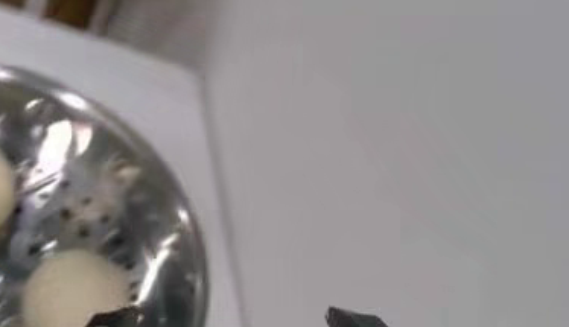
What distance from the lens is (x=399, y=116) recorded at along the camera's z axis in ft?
1.62

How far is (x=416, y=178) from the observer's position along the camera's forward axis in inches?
17.99

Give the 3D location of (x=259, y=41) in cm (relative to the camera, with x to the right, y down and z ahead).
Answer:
(-4.1, -17.9, 76.8)

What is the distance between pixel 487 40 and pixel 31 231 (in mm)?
390

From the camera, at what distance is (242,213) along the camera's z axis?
0.69m

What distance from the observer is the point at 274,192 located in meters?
0.64

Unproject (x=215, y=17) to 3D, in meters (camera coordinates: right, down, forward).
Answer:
(-0.129, -0.264, 0.931)

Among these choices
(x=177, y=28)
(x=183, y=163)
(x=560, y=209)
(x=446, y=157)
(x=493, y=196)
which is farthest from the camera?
(x=177, y=28)

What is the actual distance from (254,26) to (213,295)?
0.42m

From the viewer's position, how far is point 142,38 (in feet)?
4.21

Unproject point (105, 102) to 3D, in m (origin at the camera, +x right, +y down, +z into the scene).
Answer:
(-0.264, -0.090, 0.722)

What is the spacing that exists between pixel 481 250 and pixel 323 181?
20.5 cm

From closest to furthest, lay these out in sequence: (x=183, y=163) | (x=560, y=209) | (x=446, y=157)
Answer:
(x=560, y=209)
(x=446, y=157)
(x=183, y=163)

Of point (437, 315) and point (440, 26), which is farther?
point (440, 26)

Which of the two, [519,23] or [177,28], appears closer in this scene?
[519,23]

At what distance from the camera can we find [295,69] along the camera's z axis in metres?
0.67

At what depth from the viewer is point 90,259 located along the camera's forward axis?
33.5cm

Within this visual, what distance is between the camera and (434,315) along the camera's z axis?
1.330 feet

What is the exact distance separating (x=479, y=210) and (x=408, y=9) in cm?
22.2

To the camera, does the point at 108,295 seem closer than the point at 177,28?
Yes

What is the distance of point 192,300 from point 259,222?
1.044 feet

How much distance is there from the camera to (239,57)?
0.81 metres

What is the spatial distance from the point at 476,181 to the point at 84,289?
0.983ft
